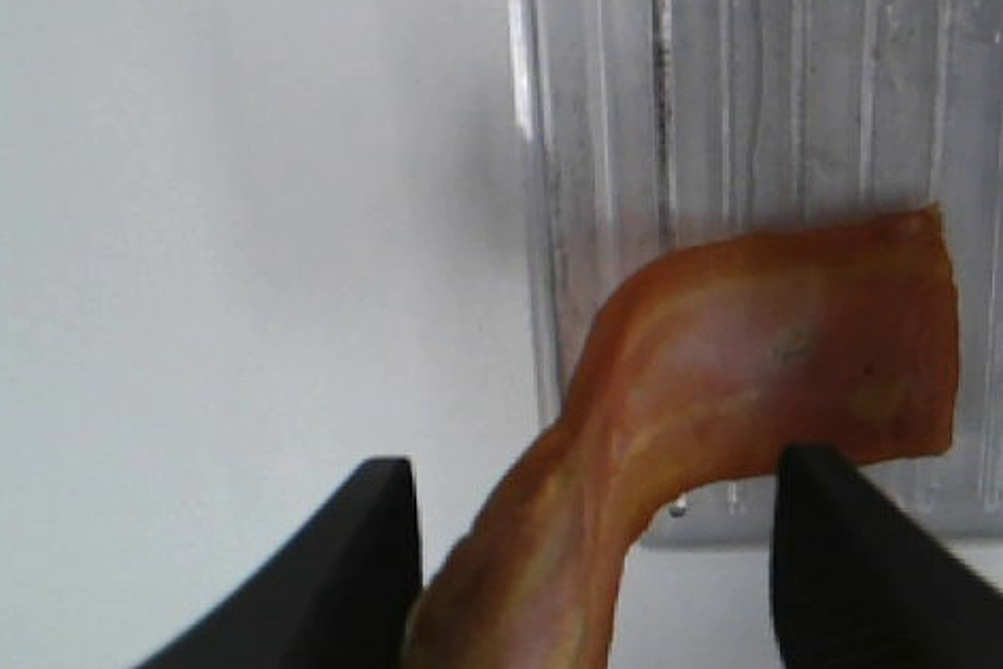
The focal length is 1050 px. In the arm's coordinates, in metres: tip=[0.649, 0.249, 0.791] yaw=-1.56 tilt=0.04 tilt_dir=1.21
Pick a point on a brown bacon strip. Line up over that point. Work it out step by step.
Brown bacon strip: at (761, 364)
Where the gripper would land: (587, 496)
Error right in the picture: about 0.029 m
Error up in the picture: about -0.005 m (measured parallel to the ground, though from here the point appears above the landing spot)
Picture right, in the arm's axes = (cos(yaw), sin(yaw)) = (cos(-1.56), sin(-1.56)) = (0.011, -1.000)
Picture up, in the arm's axes = (-sin(yaw), cos(yaw)) = (1.000, 0.011)
Move = error right * picture right + error up * picture up = 0.029 * (0.011, -1.000) + (-0.005) * (1.000, 0.011) = (-0.005, -0.029) m
Goal = tip + move = (0.649, 0.249) + (-0.005, -0.029) = (0.644, 0.220) m
Length of the move = sqrt((-0.005)^2 + (-0.029)^2) = 0.029 m
Already lined up (within 0.02 m)? 0.029 >= 0.02, so no
